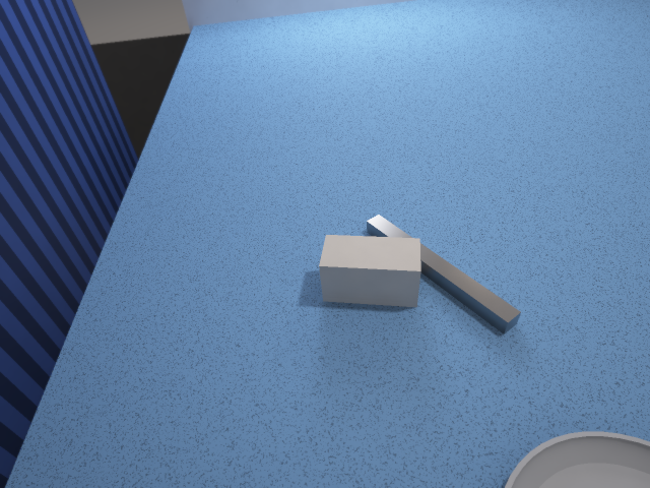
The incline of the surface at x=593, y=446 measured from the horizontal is 40 degrees.
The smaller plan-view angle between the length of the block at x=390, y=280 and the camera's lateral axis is 8 degrees.
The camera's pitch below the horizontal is 41 degrees.
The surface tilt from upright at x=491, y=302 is 89 degrees.
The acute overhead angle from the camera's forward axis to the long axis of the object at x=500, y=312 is 32 degrees.
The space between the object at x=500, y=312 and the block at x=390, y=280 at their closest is 4 millimeters.
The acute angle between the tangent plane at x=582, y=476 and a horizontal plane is 0 degrees.
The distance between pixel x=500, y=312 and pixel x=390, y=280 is 82 millimeters.
